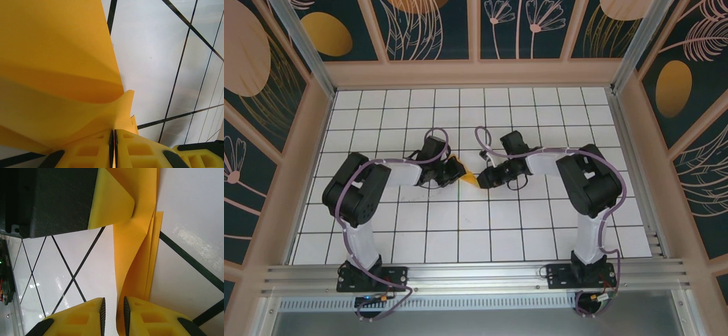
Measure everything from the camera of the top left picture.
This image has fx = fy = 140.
Prompt: Along the viewing direction, how far away is the table seen at (157, 70)? Measure in cm. Leave out the unit.
Response: 11.5

Prompt: Between pixel (42, 52) and pixel (149, 33), what's closest to the camera?
Response: pixel (42, 52)

Prompt: Check: pixel (149, 34) nearer than 13 cm to camera? True or false?
Response: True.

